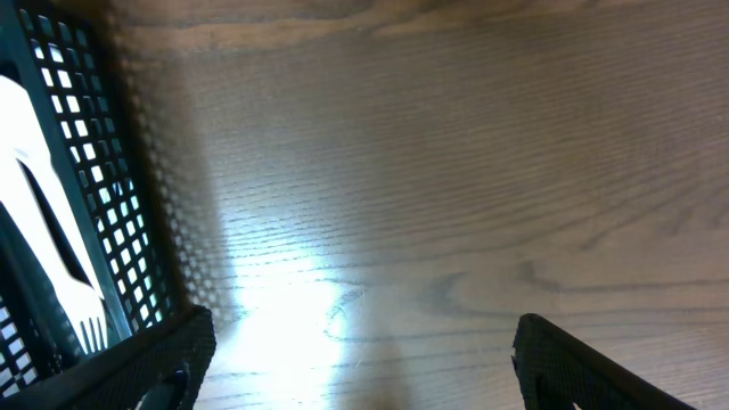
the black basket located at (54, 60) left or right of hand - Left.
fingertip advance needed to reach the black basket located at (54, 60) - 0.114m.
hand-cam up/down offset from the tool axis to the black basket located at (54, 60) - Up 0.060m.
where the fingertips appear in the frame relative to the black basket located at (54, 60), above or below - Below.
